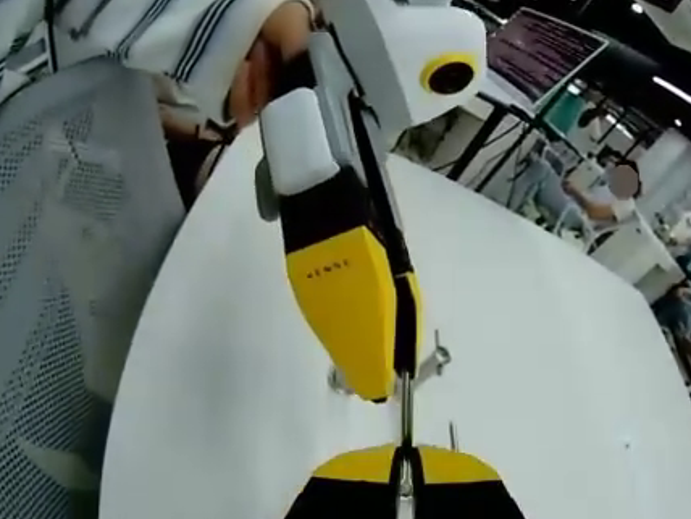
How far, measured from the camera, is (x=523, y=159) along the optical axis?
1984 millimetres

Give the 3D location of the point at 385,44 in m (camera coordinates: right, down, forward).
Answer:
(0.012, -0.088, 0.118)

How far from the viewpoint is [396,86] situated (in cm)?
14.1

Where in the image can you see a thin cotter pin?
(407, 414)

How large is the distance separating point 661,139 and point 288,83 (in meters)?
6.344

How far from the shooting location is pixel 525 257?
51.0cm

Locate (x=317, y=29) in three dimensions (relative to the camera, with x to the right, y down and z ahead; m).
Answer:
(-0.017, -0.104, 0.130)

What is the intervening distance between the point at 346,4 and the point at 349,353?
0.461ft

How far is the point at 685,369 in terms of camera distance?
2.517 m

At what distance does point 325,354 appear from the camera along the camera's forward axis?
255 millimetres

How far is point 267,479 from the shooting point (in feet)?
0.575

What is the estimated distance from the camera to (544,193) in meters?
1.816

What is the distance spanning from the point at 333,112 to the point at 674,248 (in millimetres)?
4599

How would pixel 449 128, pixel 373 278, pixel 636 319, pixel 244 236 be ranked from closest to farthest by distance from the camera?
1. pixel 373 278
2. pixel 244 236
3. pixel 636 319
4. pixel 449 128

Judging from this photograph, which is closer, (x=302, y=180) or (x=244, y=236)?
(x=302, y=180)

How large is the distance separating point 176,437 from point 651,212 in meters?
5.947

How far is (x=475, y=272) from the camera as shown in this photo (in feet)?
1.362

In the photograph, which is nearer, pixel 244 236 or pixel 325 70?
pixel 325 70
